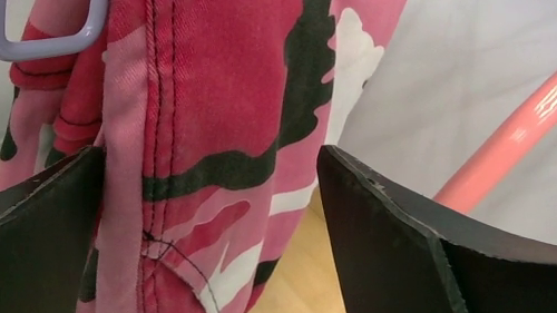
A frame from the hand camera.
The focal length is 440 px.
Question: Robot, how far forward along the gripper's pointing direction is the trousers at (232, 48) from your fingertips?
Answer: Roughly 2.7 centimetres

